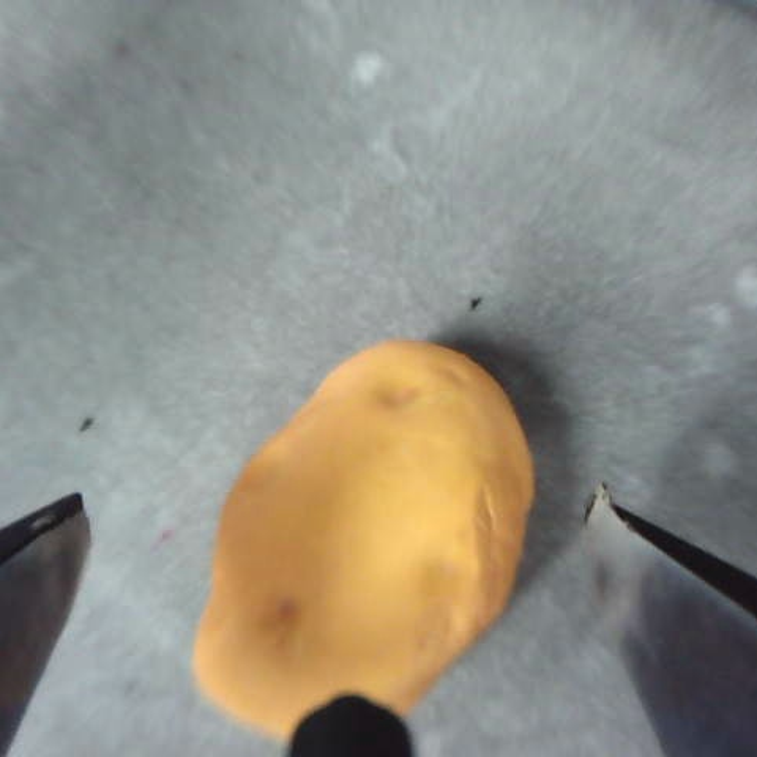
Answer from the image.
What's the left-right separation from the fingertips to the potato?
right 0.7 cm
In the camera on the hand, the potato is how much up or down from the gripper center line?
down 0.5 cm
